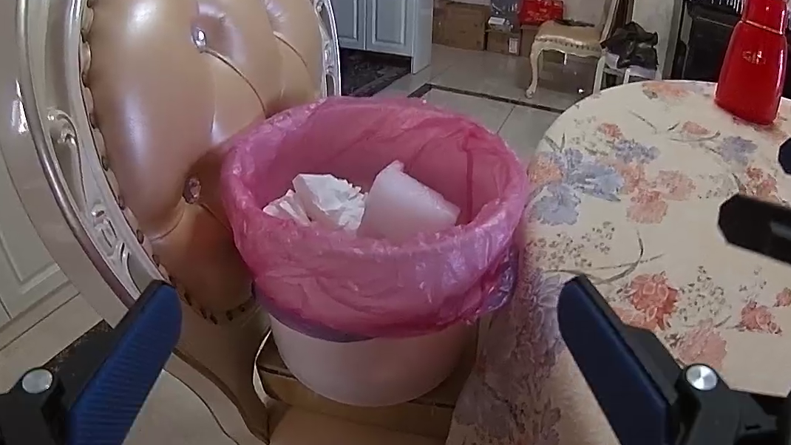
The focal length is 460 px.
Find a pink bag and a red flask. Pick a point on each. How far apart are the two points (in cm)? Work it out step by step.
Pink bag: pixel (333, 282), depth: about 27.1 cm
Red flask: pixel (756, 55), depth: about 56.8 cm
Gap across the image: about 74.0 cm
Depth gap = 56.8 - 27.1 = 29.7 cm
Straight-line distance = sqrt(gap across the image^2 + depth gap^2) = sqrt(74.0^2 + 29.7^2) = 79.7 cm
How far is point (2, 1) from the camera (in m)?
0.195
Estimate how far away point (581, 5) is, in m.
3.649
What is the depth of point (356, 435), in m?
0.434
